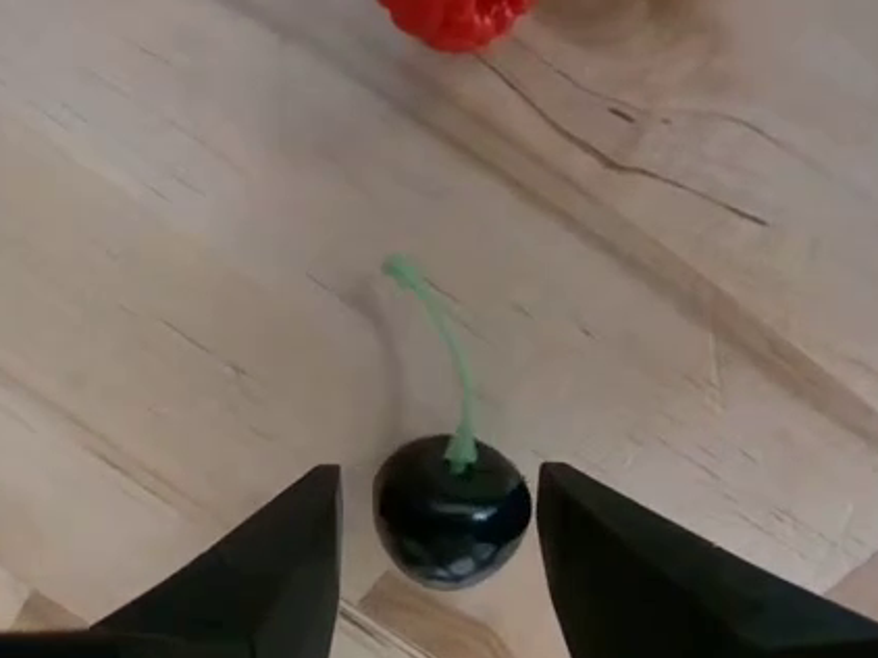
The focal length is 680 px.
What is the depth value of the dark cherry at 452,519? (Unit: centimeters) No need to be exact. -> ~10cm.
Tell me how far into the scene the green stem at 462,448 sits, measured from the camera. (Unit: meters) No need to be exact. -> ~0.11m.
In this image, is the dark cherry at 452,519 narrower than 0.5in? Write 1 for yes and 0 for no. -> 0
